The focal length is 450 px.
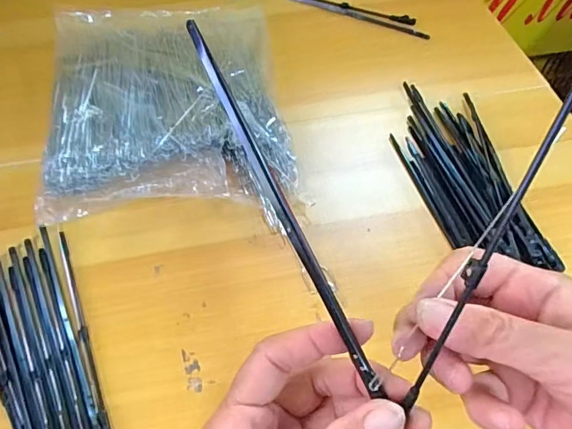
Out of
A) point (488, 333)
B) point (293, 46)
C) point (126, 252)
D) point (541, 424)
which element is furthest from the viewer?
point (293, 46)

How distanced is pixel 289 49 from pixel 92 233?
0.320 m

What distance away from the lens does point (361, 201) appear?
0.601 m

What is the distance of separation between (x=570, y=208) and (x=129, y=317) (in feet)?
1.330

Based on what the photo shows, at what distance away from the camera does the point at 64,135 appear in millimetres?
394

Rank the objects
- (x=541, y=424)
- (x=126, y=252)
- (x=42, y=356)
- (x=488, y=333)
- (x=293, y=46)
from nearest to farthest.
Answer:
(x=488, y=333) < (x=541, y=424) < (x=42, y=356) < (x=126, y=252) < (x=293, y=46)

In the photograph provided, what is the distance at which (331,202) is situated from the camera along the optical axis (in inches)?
23.56

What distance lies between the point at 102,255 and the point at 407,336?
0.253 meters

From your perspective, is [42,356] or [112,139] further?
[112,139]

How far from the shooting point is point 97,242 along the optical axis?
1.178 ft

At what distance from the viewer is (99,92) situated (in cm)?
41.1

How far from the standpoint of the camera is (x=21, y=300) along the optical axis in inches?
13.12

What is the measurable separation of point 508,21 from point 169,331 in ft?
2.515

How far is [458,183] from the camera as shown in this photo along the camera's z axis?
389 mm

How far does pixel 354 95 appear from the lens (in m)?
0.572

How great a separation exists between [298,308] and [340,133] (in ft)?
1.021

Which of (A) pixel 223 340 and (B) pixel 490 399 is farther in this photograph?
(A) pixel 223 340

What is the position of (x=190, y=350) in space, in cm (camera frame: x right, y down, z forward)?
(-6.7, 9.6, 31.8)

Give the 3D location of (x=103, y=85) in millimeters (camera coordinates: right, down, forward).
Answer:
(-167, -118, 415)

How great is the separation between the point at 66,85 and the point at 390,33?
36.1 cm

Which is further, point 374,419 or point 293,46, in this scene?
point 293,46

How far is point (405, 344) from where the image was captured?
7.60 inches

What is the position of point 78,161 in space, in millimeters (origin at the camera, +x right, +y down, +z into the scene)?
(-174, -44, 379)
